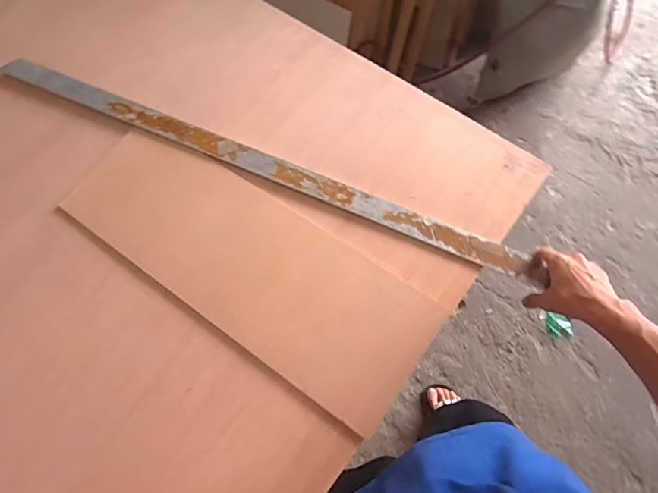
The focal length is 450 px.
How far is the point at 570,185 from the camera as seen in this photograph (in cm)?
149.2

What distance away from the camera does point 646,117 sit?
1.55 metres

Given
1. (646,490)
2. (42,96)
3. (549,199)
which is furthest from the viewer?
(549,199)

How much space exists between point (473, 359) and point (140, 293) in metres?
1.03

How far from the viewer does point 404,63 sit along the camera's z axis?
1514mm

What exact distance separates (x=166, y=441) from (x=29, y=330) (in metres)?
0.26

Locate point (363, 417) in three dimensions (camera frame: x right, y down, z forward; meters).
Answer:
(0.044, 0.217, 0.563)

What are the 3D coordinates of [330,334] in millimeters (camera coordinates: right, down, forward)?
(3, 120, 607)

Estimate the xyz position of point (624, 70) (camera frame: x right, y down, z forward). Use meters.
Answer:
(1.100, -0.654, 1.617)

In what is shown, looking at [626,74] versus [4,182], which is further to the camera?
[626,74]

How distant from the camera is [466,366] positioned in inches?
52.58

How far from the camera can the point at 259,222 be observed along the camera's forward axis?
2.171ft

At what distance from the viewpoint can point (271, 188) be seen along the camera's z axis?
2.218 feet

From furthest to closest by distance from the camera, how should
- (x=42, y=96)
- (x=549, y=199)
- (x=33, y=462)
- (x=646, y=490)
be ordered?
(x=549, y=199) → (x=646, y=490) → (x=42, y=96) → (x=33, y=462)

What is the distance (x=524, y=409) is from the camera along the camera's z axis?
1280 mm

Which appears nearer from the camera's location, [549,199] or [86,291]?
[86,291]

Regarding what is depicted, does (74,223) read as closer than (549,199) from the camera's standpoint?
Yes

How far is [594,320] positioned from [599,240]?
111.6 centimetres

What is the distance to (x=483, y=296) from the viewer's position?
1.40 meters

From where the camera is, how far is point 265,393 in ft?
1.92

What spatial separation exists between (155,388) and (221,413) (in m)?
0.10

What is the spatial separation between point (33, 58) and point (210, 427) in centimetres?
70.8

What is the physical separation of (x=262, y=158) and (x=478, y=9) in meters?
1.15
